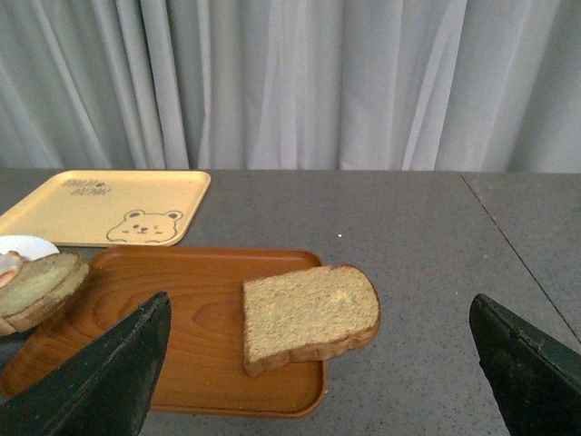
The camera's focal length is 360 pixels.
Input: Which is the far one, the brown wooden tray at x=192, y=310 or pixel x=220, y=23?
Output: pixel x=220, y=23
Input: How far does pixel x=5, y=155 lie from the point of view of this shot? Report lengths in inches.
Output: 29.8 inches
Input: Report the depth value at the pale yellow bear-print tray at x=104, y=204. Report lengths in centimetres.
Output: 62.3 centimetres
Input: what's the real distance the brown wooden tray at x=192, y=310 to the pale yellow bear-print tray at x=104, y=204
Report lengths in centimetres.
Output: 32.0 centimetres
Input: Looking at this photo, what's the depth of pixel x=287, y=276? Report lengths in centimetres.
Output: 42.7 centimetres
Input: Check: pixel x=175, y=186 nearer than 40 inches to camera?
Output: yes
